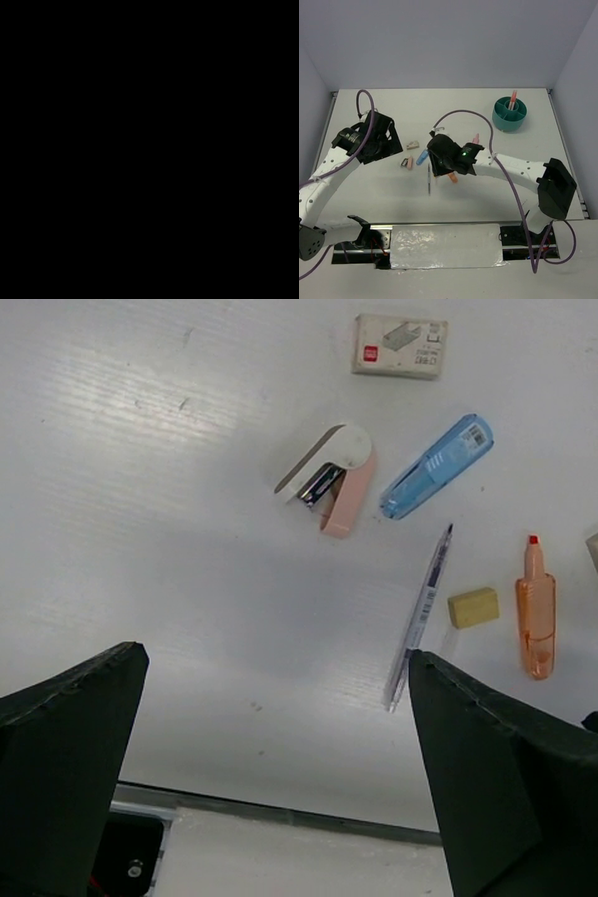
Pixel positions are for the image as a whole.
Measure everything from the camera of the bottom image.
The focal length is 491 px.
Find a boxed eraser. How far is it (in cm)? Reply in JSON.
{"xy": [400, 346], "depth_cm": 28.9}
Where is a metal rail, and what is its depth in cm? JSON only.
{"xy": [271, 814], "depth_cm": 39.1}
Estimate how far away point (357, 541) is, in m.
0.336
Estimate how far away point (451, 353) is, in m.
0.309
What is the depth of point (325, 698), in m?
0.368
